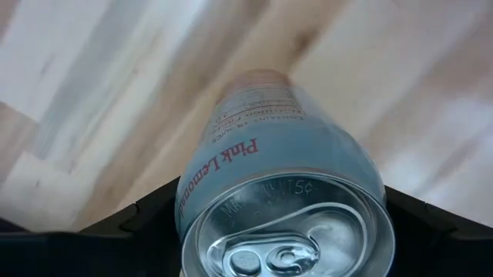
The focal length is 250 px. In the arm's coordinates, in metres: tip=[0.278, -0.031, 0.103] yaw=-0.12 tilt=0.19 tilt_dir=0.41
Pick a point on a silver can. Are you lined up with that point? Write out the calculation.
Silver can: pixel (281, 215)
Spot straight below the gripper: (271, 184)
Gap right in the image ≈ -0.006 m (as if seen from straight overhead; perspective puts the point's pixel right of the landing spot)
Gap up in the image ≈ 0.005 m (as if seen from straight overhead; perspective puts the point's pixel below the landing spot)
Image right, in the arm's axes = (cos(yaw), sin(yaw)) = (cos(-0.12), sin(-0.12)) = (0.993, -0.120)
Image up, in the arm's axes = (-sin(yaw), cos(yaw)) = (0.120, 0.993)
Move = gap right × image right + gap up × image up = -0.006 × (0.993, -0.120) + 0.005 × (0.120, 0.993) = (-0.005, 0.006) m
New position = tip + move = (0.278, -0.031) + (-0.005, 0.006) = (0.273, -0.025) m
Distance to move = √((-0.005)² + 0.006²) = 0.008 m
Lined up (within 0.02 m)? 0.008 < 0.02, so yes
